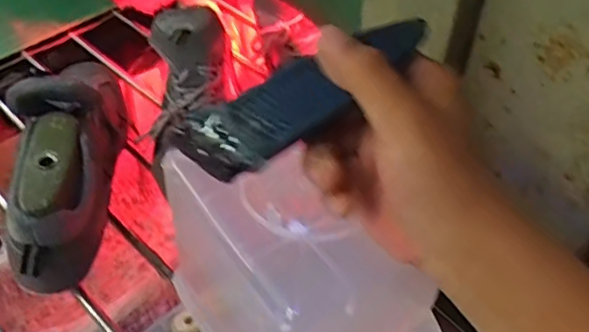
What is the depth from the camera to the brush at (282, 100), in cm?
27.6
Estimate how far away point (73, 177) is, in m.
0.51
